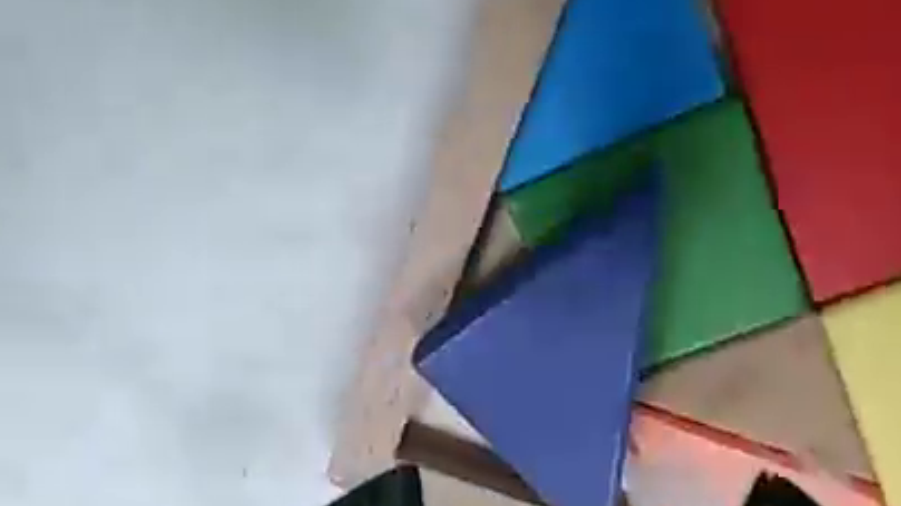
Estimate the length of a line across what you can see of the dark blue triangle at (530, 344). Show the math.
Actual size ≈ 3.5 cm
Edge pixels: (434, 329), (639, 362)
Apparent size = √((639 - 434)² + (362 - 329)²) = 208 px
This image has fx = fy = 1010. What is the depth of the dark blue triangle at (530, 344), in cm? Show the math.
Depth = focal length × actual size / apparent size = 1010 × 3.5 / 208 = 17.0 cm
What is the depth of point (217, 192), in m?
0.166
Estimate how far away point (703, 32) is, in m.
0.152
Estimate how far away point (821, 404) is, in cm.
18.0
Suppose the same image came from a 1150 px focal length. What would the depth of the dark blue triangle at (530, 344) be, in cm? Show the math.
Depth = focal length × actual size / apparent size = 1150 × 3.5 / 208 = 19.4 cm
